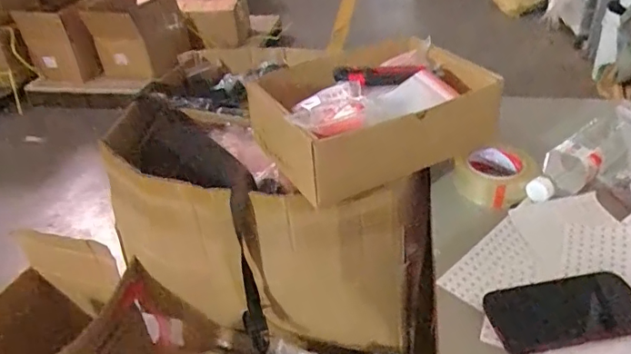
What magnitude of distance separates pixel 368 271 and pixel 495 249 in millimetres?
224

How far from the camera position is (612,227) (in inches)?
26.56

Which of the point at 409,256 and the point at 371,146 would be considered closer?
the point at 371,146

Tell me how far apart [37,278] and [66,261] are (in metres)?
0.096

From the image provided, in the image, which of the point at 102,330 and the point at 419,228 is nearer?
the point at 419,228

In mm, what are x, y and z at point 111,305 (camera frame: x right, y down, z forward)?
(-393, 247, 1005)

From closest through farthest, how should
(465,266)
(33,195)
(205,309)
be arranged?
(465,266) < (205,309) < (33,195)

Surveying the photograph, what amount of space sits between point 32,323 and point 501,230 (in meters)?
1.003

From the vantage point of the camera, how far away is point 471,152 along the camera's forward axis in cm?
79.3

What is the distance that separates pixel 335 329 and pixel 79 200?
181.3 cm

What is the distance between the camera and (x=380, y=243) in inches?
31.04

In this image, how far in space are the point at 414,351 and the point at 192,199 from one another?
45.4 centimetres

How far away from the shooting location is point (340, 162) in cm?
66.5

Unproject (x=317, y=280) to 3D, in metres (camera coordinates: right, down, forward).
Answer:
(0.004, 0.166, 0.839)

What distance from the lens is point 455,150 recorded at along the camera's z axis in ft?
2.508

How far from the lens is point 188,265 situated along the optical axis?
925 mm

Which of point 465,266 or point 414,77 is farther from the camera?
point 414,77

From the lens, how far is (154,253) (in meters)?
0.915

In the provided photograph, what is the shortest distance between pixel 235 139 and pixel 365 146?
14.17 inches

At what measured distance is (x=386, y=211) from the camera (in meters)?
0.756

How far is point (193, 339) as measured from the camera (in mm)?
1053

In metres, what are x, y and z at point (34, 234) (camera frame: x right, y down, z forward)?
(-0.562, 0.115, 1.044)

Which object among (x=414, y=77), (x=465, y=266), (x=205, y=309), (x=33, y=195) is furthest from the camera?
(x=33, y=195)
